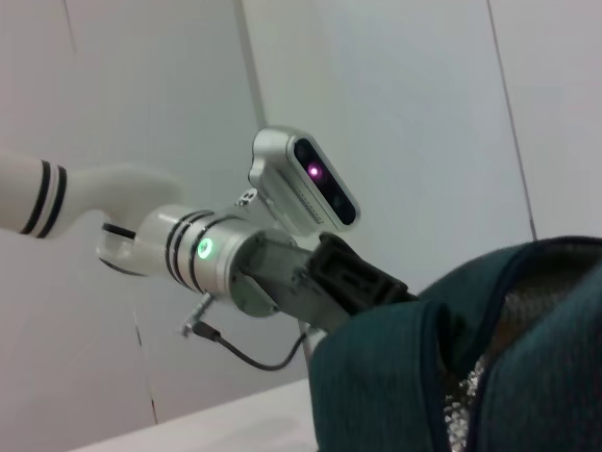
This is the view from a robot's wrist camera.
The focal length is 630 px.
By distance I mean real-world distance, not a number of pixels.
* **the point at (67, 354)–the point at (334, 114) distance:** 33.4 inches
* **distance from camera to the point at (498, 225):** 29.9 inches
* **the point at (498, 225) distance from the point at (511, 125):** 4.9 inches
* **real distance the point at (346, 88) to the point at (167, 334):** 30.6 inches
